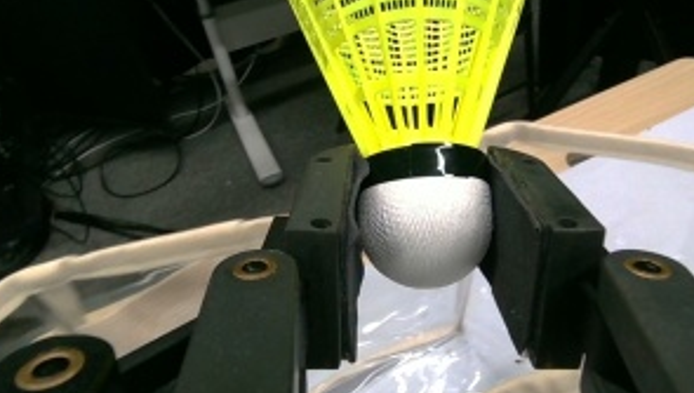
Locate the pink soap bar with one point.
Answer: I don't see any pink soap bar in this image.
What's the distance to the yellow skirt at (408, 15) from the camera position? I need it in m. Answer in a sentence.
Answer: The distance between the lens and the yellow skirt at (408, 15) is 0.08 m.
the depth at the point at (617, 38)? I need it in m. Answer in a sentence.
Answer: The camera is separated from the point at (617, 38) by 1.37 m.
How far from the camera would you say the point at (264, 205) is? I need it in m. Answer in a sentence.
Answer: The point at (264, 205) appears at a camera distance of 1.49 m.
